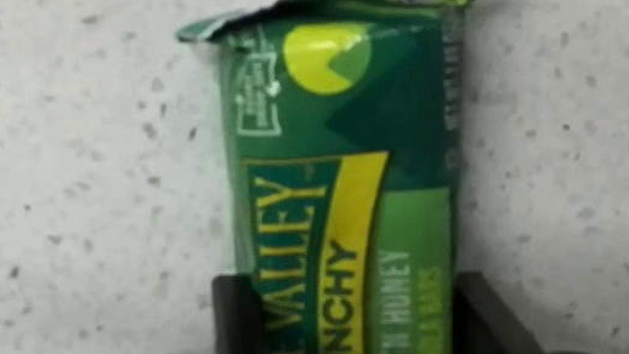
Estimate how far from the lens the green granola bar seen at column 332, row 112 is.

14.9 cm

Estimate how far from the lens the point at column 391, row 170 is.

15.2 cm

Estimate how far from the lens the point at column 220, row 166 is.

17.4 cm

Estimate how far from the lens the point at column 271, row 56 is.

14.7 cm

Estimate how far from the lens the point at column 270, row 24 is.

14.9 cm

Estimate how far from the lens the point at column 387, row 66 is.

14.8 cm

